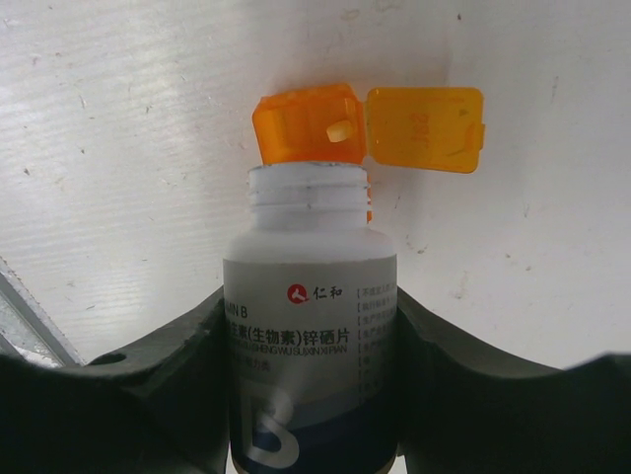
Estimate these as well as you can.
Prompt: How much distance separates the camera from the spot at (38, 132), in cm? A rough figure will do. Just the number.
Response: 16

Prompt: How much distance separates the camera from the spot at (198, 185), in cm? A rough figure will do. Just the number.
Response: 17

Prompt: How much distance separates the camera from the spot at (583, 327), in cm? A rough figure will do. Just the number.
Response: 24

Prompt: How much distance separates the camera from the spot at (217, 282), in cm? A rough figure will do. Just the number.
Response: 21

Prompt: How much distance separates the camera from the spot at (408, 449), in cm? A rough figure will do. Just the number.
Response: 10

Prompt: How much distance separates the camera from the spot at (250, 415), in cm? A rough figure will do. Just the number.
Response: 10

